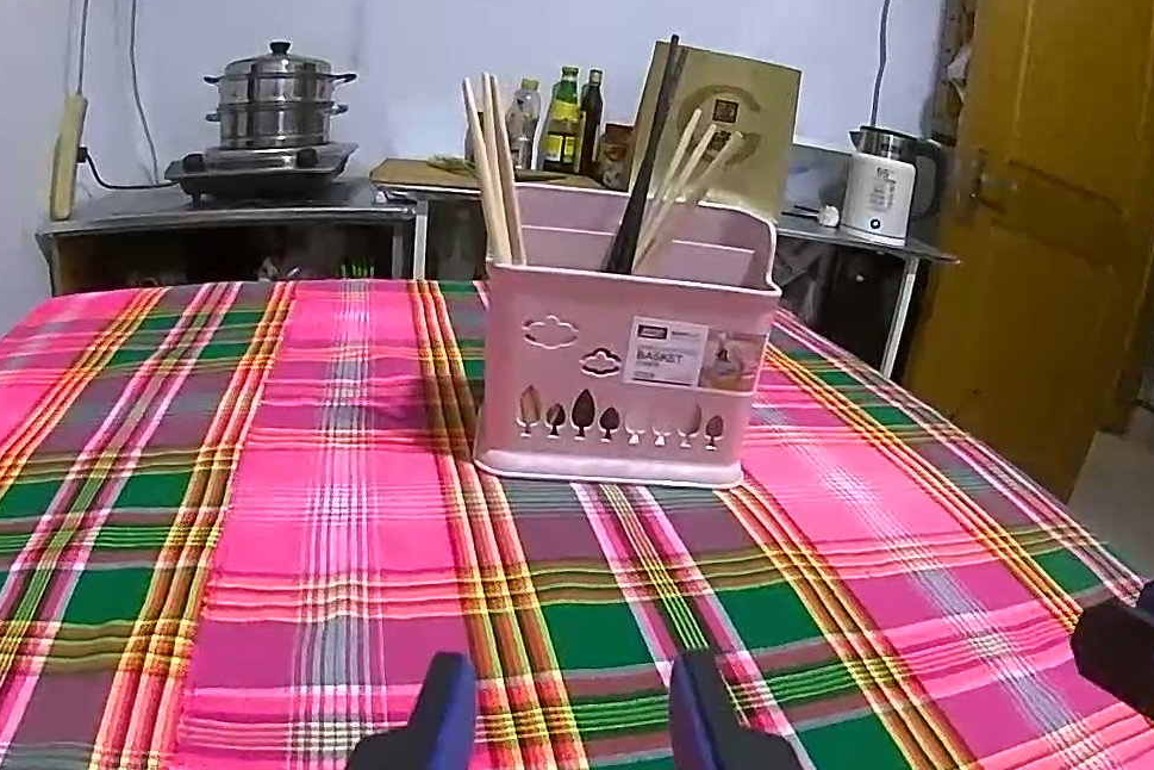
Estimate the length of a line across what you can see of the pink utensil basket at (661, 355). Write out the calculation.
Actual size ≈ 13.7 cm
Opposite edges: (487, 328), (763, 349)
Apparent size = √((763 − 487)² + (349 − 328)²) = 277 px
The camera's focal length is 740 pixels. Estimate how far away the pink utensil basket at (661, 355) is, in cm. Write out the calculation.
Depth = focal length × actual size / apparent size = 740 × 13.7 / 277 = 36.6 cm
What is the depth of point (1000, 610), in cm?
31.3
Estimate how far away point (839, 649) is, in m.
0.281
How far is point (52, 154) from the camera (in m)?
1.006
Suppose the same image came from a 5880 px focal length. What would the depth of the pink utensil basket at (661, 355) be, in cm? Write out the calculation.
Depth = focal length × actual size / apparent size = 5880 × 13.7 / 277 = 290.8 cm
